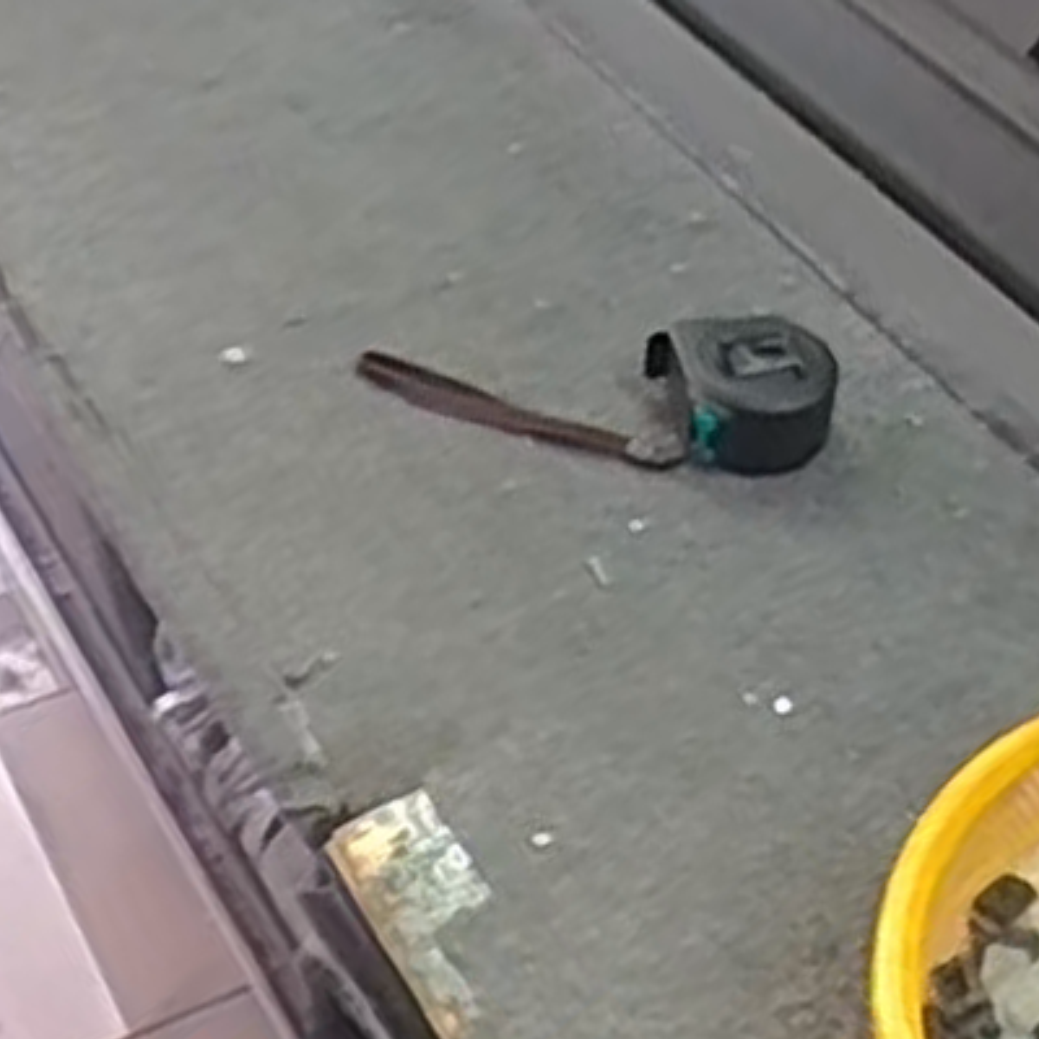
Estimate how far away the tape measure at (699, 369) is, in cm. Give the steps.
Opposite edges: (355, 371), (841, 371)
Actual size ≈ 19.0 cm
Apparent size = 841 - 355 = 486 px
Focal length ≈ 1810 px
Depth = focal length * actual size / apparent size = 1810 * 19.0 / 486 = 70.8 cm
